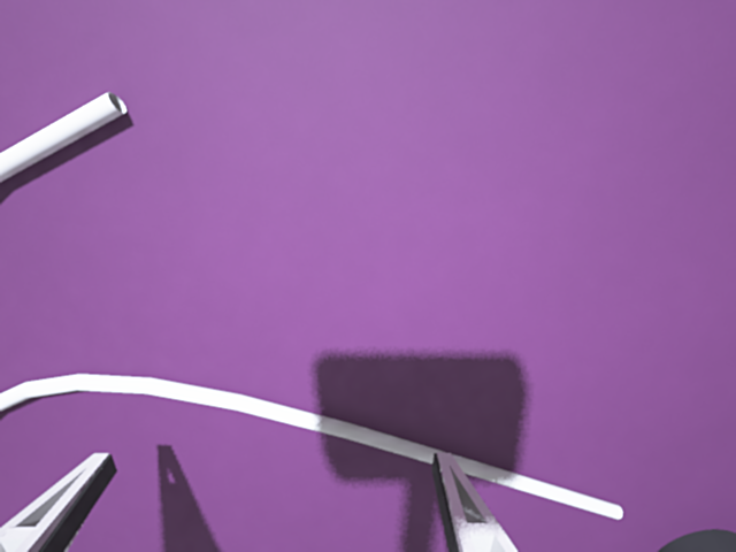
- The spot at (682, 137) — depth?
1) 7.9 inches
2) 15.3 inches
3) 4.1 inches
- 3
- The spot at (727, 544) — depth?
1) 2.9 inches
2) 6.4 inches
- 2
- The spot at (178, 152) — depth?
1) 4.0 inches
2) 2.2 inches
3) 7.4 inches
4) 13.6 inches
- 1
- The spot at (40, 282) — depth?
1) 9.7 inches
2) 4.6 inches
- 2
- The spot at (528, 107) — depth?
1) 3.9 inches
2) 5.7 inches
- 1
